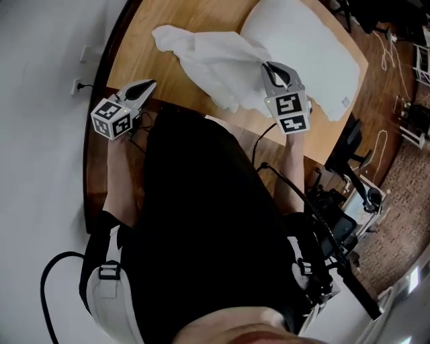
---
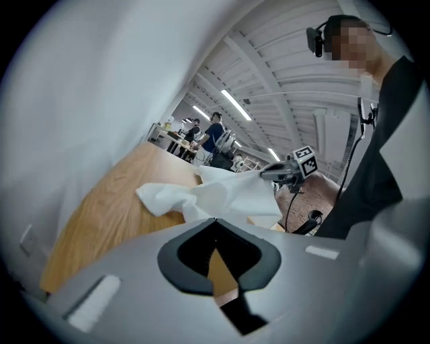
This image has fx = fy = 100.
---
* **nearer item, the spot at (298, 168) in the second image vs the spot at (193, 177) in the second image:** the spot at (298, 168) in the second image
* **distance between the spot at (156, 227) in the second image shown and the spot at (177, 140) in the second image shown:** 199 cm
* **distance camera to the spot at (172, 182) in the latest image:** 42 cm
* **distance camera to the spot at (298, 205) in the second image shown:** 369 cm
